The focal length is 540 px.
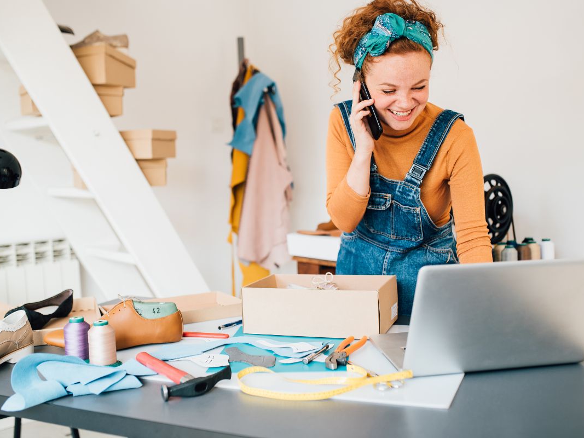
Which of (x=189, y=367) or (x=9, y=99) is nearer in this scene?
(x=189, y=367)

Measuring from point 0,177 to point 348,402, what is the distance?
0.80 m

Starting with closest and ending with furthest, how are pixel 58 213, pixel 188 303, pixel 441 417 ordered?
pixel 441 417, pixel 188 303, pixel 58 213

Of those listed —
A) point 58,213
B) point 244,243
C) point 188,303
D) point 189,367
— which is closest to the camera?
point 189,367

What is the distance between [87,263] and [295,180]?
70.2 inches

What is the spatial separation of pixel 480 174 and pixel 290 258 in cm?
207

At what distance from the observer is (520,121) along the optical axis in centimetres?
259

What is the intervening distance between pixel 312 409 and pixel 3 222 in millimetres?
2316

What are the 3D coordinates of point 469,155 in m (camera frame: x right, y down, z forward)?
(0.45, -0.16, 1.35)

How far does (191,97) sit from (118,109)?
1457 millimetres

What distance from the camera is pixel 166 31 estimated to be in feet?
11.2

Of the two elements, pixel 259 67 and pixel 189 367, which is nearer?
pixel 189 367

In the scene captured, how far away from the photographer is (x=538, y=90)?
2.51m

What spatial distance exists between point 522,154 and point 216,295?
1.80 m

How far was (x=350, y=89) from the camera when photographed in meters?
3.23

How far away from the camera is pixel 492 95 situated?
8.78 feet

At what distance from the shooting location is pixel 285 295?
1.16 metres

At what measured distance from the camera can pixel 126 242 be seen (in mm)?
1994

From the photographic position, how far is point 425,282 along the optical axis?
32.3 inches

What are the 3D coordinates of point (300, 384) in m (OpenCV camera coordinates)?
(0.02, 0.28, 0.91)

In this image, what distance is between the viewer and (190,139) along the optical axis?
11.7 feet

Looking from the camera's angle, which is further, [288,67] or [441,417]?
[288,67]

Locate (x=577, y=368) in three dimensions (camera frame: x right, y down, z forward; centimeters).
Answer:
(51, 27, 95)
